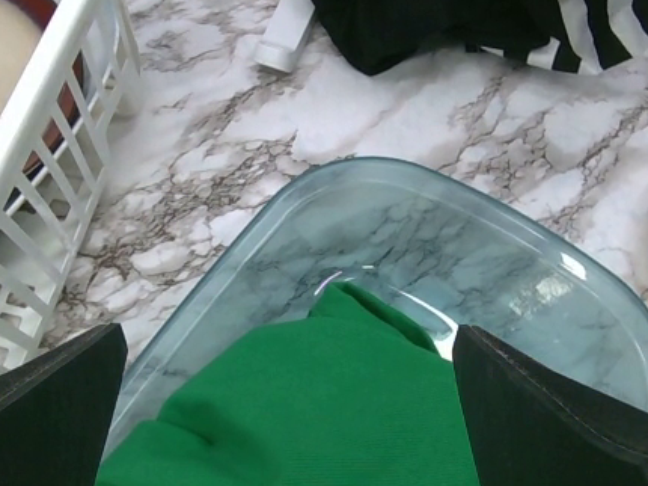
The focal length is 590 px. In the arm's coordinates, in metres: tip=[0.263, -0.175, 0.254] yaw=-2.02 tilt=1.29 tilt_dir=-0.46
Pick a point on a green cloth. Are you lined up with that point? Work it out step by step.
Green cloth: at (300, 485)
Spot straight below the gripper: (294, 426)
Gap right in the image ≈ 0.003 m
Gap up in the image ≈ -0.026 m
Image right, in the arm's axes = (cos(yaw), sin(yaw)) = (cos(-2.02), sin(-2.02)) = (-0.434, -0.901)
Image up, in the arm's axes = (-sin(yaw), cos(yaw)) = (0.901, -0.434)
Move = gap right * image right + gap up * image up = 0.003 * (-0.434, -0.901) + (-0.026) * (0.901, -0.434) = (-0.025, 0.009) m
Goal = tip + move = (0.263, -0.175) + (-0.025, 0.009) = (0.238, -0.166) m
Distance to move = sqrt((-0.025)^2 + 0.009^2) = 0.027 m
Lined up (within 0.02 m)? 0.027 >= 0.02, so no
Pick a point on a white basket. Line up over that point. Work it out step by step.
White basket: at (5, 281)
Spot straight below the gripper: (294, 426)
Gap right in the image ≈ -0.151 m
Gap up in the image ≈ 0.073 m
Image right, in the arm's axes = (cos(yaw), sin(yaw)) = (cos(-2.02), sin(-2.02)) = (-0.434, -0.901)
Image up, in the arm's axes = (-sin(yaw), cos(yaw)) = (0.901, -0.434)
Move = gap right * image right + gap up * image up = -0.151 * (-0.434, -0.901) + 0.073 * (0.901, -0.434) = (0.131, 0.104) m
Goal = tip + move = (0.263, -0.175) + (0.131, 0.104) = (0.394, -0.071) m
Distance to move = sqrt(0.131^2 + 0.104^2) = 0.167 m
Lined up before the move (within 0.02 m)? 0.167 >= 0.02, so no
